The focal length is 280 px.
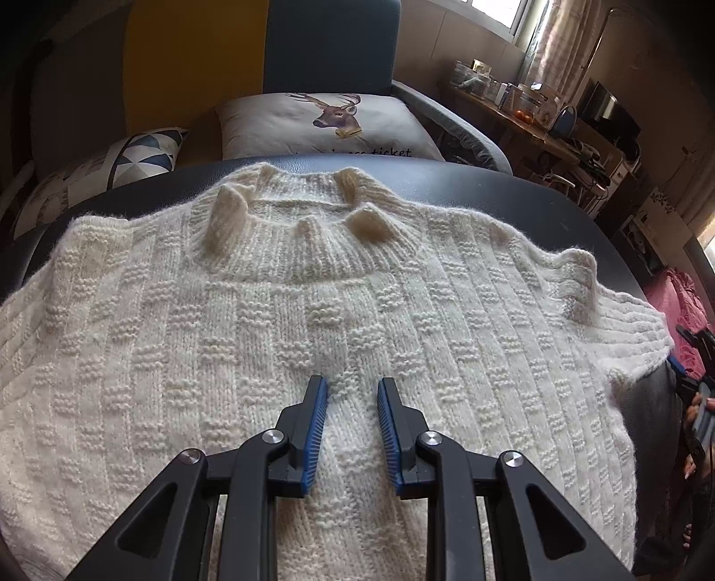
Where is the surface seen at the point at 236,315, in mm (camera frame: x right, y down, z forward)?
(-57, 3, 129)

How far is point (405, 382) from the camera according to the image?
0.425ft

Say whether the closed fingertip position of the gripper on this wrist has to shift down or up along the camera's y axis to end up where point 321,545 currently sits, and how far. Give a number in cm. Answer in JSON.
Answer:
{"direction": "down", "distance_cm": 6.5}

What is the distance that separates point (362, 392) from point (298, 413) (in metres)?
0.041

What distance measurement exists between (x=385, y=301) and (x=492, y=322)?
0.072 m

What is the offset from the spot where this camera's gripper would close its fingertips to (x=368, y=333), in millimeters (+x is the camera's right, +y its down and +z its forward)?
(9, -23, 10)

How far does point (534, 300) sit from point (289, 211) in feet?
0.630

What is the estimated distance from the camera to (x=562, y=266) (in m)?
0.197

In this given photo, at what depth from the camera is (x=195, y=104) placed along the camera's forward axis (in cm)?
46.7

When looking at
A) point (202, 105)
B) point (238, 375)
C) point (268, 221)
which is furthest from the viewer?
point (202, 105)

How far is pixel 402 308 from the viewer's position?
153 millimetres

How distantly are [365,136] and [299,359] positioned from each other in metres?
0.554

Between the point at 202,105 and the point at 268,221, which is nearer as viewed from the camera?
the point at 268,221

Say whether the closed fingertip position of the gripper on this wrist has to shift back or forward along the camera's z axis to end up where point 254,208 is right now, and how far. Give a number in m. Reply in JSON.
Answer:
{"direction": "forward", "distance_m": 0.036}

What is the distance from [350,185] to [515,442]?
0.673 ft

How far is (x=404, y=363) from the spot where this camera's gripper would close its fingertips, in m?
0.028

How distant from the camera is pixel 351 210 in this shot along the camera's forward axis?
0.186 m

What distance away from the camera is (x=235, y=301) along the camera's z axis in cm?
13.2

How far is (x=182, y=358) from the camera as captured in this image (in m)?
0.115

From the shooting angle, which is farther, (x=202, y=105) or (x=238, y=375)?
(x=202, y=105)

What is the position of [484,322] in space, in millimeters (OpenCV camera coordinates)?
(82, 8, 158)

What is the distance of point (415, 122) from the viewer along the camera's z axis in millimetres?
571

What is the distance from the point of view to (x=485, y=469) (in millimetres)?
67

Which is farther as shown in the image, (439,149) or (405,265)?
(439,149)

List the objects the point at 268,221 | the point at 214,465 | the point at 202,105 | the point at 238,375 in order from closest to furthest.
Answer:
the point at 214,465 < the point at 238,375 < the point at 268,221 < the point at 202,105

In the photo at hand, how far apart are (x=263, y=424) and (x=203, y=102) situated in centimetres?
75.9

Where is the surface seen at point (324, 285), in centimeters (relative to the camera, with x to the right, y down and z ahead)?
(-1.5, -1.3, 14.9)
